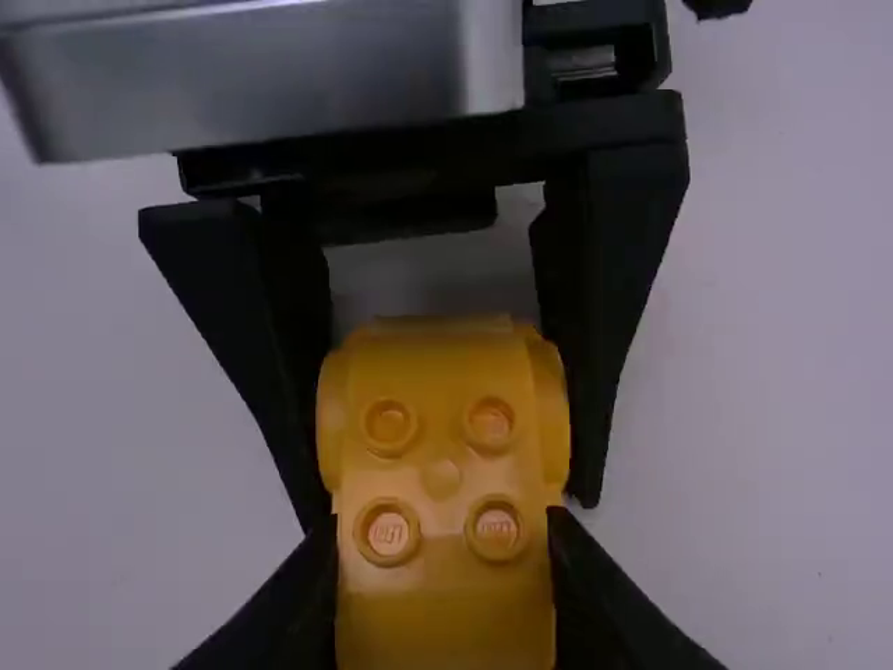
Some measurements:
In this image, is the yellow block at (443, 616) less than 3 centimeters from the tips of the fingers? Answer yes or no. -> yes
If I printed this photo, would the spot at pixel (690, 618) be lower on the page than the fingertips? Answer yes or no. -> yes
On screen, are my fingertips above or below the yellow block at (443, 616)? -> above
